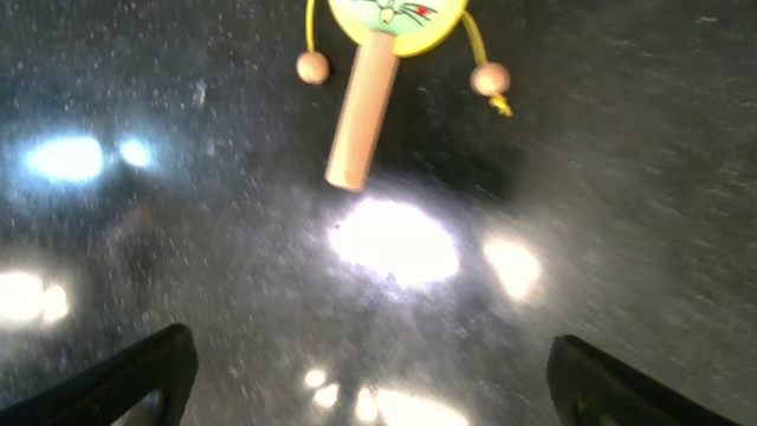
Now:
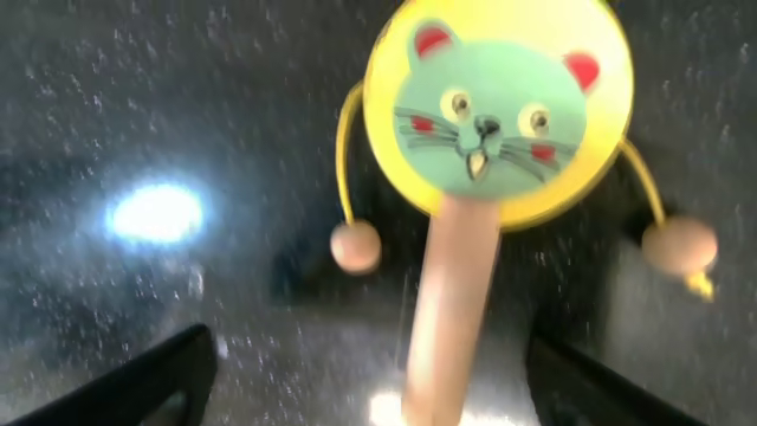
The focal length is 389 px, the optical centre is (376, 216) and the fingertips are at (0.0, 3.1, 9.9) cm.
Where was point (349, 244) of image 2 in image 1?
[309, 62]
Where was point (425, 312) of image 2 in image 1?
[351, 99]
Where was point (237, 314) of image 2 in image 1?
[225, 122]
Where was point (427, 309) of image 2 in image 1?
[352, 96]
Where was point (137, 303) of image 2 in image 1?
[152, 111]
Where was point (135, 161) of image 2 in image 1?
out of view
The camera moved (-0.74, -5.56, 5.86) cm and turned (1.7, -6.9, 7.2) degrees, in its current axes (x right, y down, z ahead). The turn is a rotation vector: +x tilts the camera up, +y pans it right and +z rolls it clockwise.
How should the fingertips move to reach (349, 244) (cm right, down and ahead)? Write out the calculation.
In image 1: (309, 62)
Lens distortion: small
Corrected for the turn = (309, 62) rotated by (-1.7, 6.9, -7.2) degrees = (339, 84)
Shift in y = 84 - 244 = -160 px
Pixels from centre = 84 - 216 = -132 px
Depth = (focal length * move down - pixels from centre * move ahead) / shift = (389 * (-5.56) - (-132) * 5.86) / (-160) = (-2162.84 - (-773.52)) / (-160) = -1389.32 / (-160) = 8.7 cm
Right of the camera = (x - centre x) * depth / focal length = (349 - 376) * 8.7 / 389 = -0.6 cm
Down from the camera = (y - centre y) * depth / focal length = (244 - 216) * 8.7 / 389 = 0.6 cm
Offset = (right, down, depth) - fingertips = (-0.6, 0.6, 8.7) - (0.0, 3.1, 9.9) = (-0.6, -2.5, -1.2) cm
Is that point where the fingertips would close? no
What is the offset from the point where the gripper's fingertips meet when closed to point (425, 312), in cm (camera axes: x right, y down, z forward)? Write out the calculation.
In image 1: (351, 99)
Lens distortion: small
Corrected for the turn = (351, 99) rotated by (-1.7, 6.9, -7.2) degrees = (384, 113)
Shift in y = 113 - 312 = -199 px
Pixels from centre = 113 - 216 = -103 px
Depth = (focal length * move down - pixels from centre * move ahead) / shift = (389 * (-5.56) - (-103) * 5.86) / (-199) = (-2162.84 - (-603.58)) / (-199) = -1559.26 / (-199) = 7.8 cm
Right of the camera = (x - centre x) * depth / focal length = (425 - 376) * 7.8 / 389 = 1.0 cm
Down from the camera = (y - centre y) * depth / focal length = (312 - 216) * 7.8 / 389 = 1.9 cm
Offset = (right, down, depth) - fingertips = (1.0, 1.9, 7.8) - (0.0, 3.1, 9.9) = (1.0, -1.2, -2.1) cm
Is that point where the fingertips would close? no
